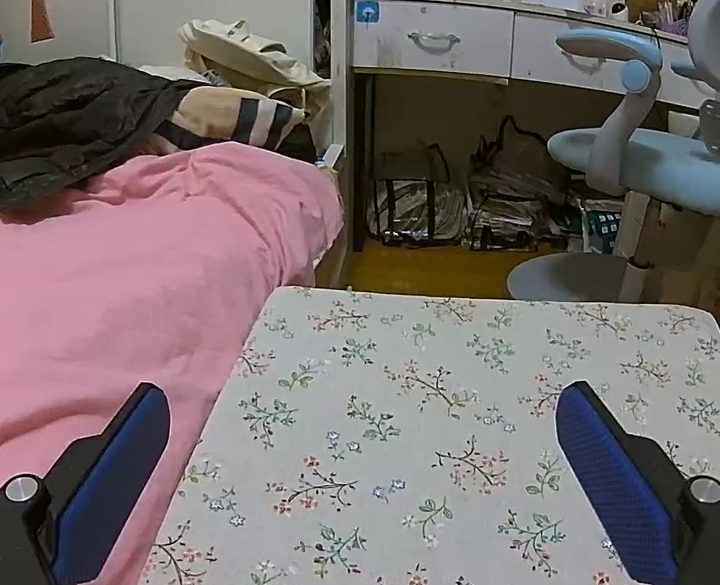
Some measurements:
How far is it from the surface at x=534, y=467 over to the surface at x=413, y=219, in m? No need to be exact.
1.27 m
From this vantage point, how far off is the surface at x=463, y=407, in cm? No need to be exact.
38 cm
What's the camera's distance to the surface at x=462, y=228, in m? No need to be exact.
1.55 m
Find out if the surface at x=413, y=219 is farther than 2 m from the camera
no
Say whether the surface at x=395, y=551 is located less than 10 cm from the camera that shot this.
no
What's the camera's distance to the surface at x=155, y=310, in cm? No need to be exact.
40 cm
